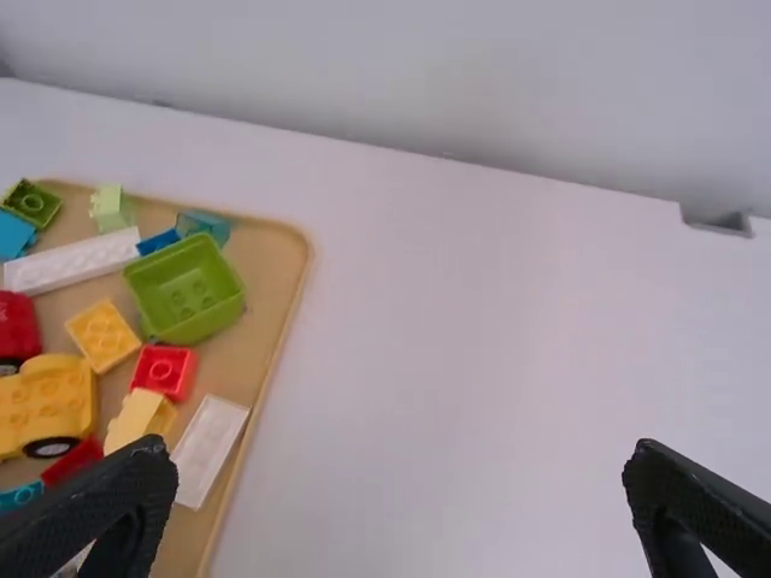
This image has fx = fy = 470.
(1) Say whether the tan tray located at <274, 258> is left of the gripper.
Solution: yes
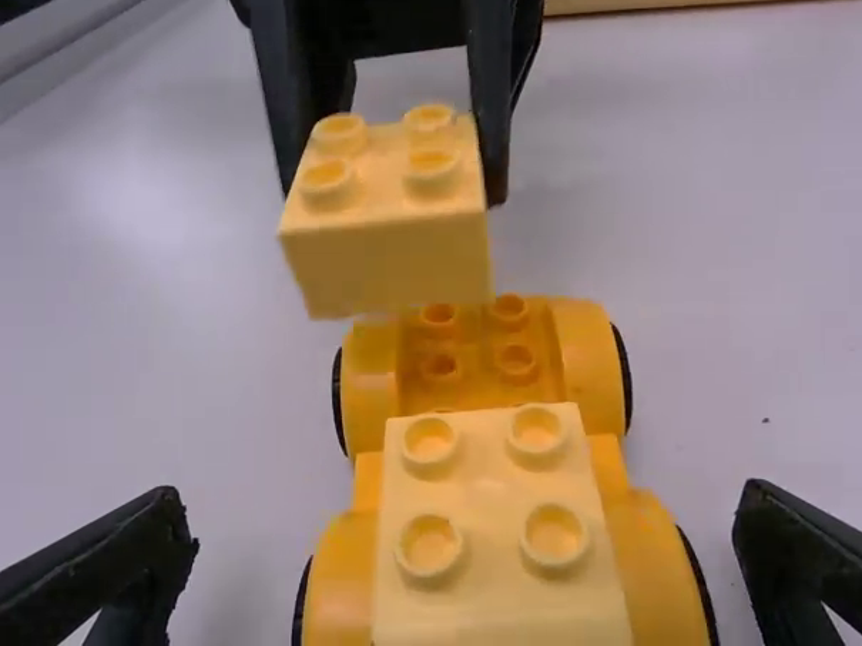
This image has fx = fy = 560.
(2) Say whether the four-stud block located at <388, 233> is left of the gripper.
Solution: yes
